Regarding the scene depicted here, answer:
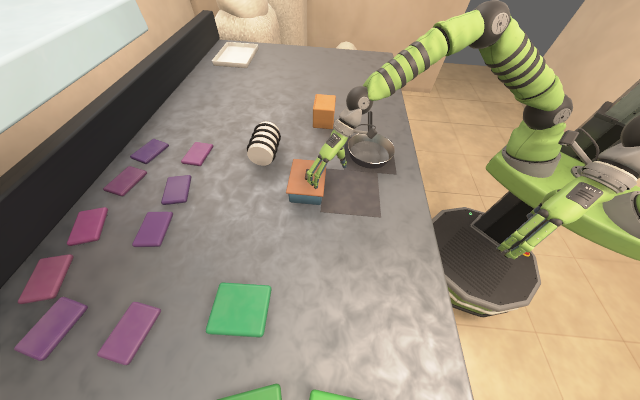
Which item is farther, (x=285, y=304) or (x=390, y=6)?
(x=390, y=6)

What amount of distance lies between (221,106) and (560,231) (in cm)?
249.6

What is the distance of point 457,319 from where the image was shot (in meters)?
1.369

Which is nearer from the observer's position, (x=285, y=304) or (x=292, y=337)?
(x=292, y=337)

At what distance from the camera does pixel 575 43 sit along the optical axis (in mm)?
2228

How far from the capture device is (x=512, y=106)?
2776mm

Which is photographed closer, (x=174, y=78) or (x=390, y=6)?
(x=174, y=78)

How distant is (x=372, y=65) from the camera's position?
1560 millimetres

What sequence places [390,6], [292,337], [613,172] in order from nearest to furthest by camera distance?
1. [613,172]
2. [292,337]
3. [390,6]

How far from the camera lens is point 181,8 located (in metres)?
2.243

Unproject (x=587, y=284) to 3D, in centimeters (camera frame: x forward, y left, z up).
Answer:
(152.2, -174.6, -55.2)

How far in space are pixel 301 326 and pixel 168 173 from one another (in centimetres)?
77.4

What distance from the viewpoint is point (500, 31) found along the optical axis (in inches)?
23.15

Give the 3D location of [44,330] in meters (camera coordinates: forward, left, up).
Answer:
(0.584, 0.691, -0.327)

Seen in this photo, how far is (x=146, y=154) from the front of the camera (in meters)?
0.963

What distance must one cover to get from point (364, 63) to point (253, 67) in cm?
73.3

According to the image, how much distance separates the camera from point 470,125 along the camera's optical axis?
251.7 cm

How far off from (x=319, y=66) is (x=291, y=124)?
0.641m

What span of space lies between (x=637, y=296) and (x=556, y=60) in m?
2.289

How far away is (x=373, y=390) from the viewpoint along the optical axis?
0.552 meters

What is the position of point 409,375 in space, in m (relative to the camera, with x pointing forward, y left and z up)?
(0.572, -0.220, -0.430)

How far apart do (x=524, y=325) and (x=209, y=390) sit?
169.3cm

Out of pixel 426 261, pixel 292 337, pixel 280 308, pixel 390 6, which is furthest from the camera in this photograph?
pixel 390 6
